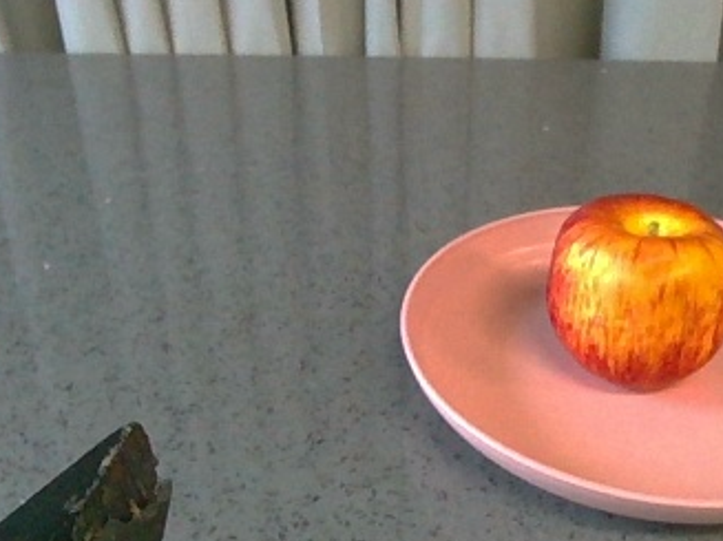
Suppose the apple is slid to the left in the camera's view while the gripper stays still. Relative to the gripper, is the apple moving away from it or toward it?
toward it

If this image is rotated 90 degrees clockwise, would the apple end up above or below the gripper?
below

